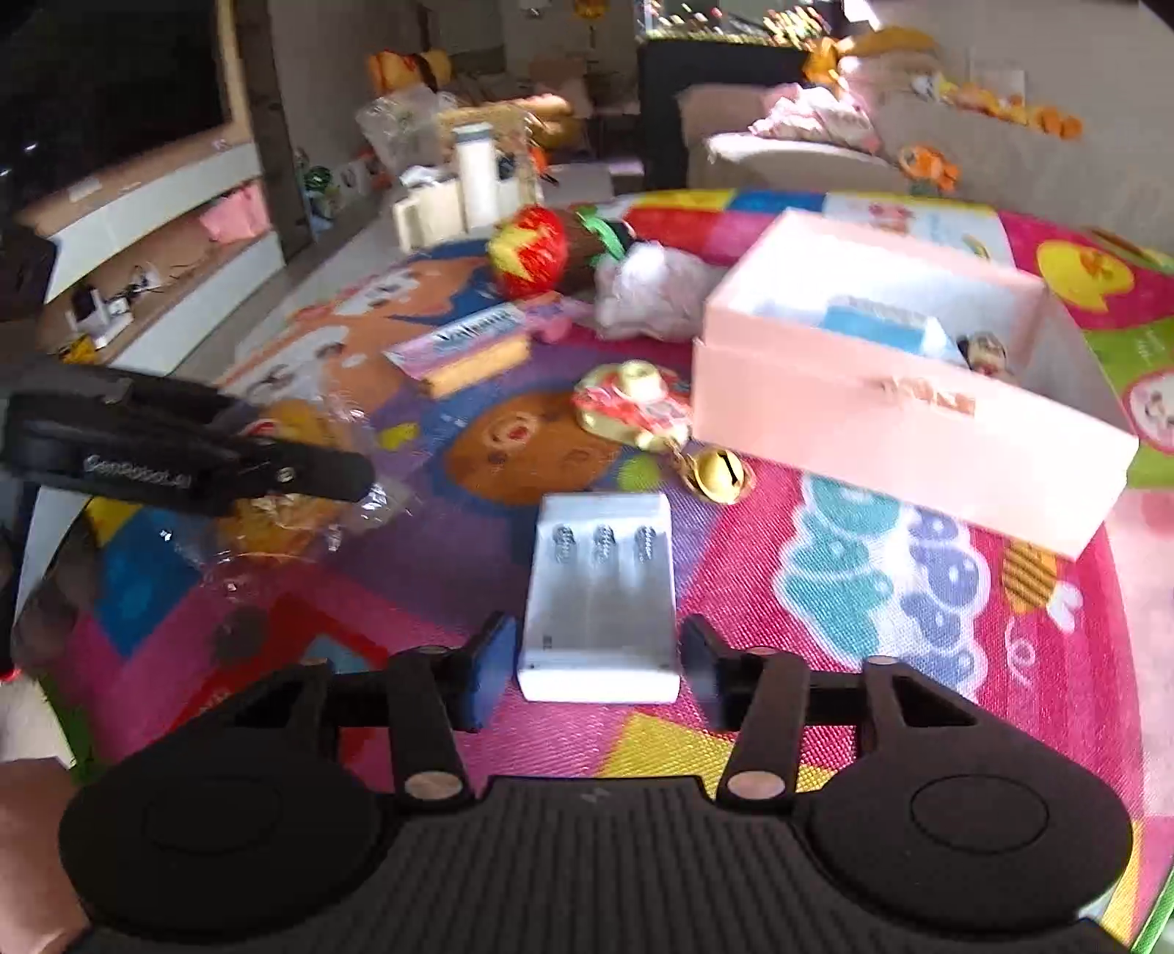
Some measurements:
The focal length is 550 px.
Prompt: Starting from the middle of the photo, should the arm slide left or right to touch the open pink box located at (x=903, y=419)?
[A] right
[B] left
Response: A

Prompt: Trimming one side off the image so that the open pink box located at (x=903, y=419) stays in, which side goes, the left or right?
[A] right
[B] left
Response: B

